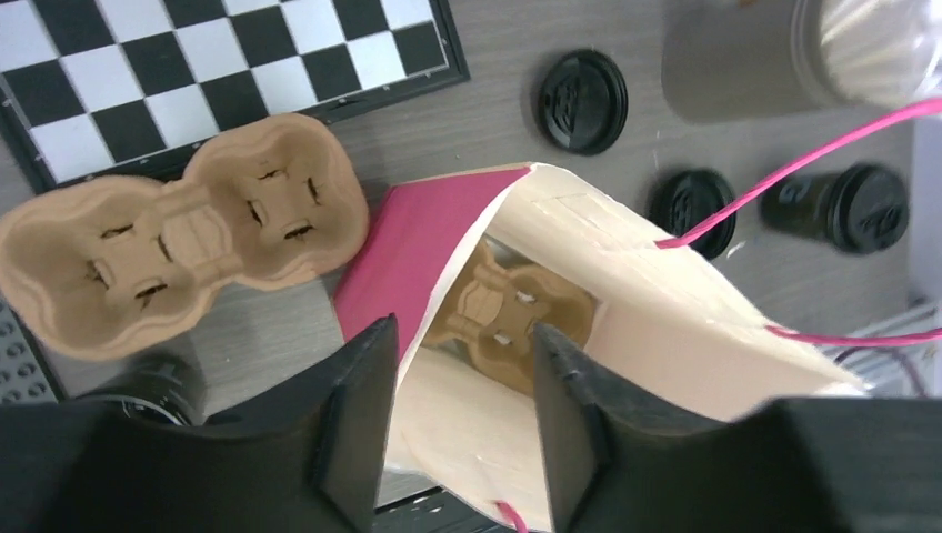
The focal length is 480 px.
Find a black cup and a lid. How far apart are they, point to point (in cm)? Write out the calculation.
Black cup: pixel (842, 208), depth ≈ 43.4 cm
Lid: pixel (583, 93), depth ≈ 43.5 cm
Offset across the image ≈ 25.9 cm
Depth offset = 43.5 - 43.4 = 0.1 cm
Straight-line distance = sqrt(offset across the image^2 + depth offset^2) = sqrt(25.9^2 + 0.1^2) = 25.9 cm
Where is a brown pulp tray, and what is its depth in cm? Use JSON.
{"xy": [126, 247], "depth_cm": 32.6}
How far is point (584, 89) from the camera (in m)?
0.435
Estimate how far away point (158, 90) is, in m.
0.326
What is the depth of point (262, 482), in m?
0.054
